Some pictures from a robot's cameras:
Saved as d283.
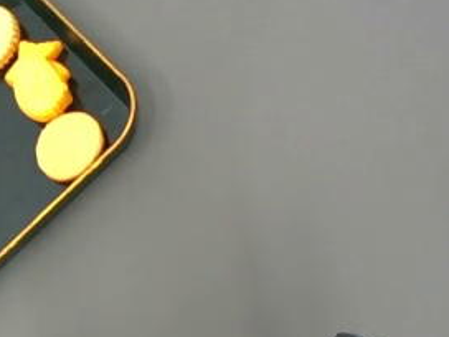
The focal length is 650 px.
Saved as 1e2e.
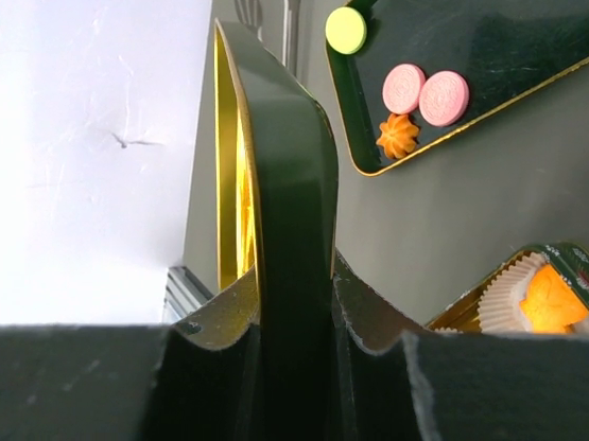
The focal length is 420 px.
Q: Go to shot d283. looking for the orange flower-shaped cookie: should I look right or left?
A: left
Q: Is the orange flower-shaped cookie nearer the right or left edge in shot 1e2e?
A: right
